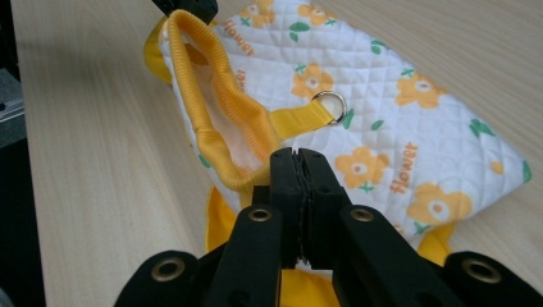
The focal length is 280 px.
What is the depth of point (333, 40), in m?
0.184
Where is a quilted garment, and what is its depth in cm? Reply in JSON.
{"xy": [424, 164], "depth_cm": 14.6}
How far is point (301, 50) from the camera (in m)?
0.192
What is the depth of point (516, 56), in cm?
22.4
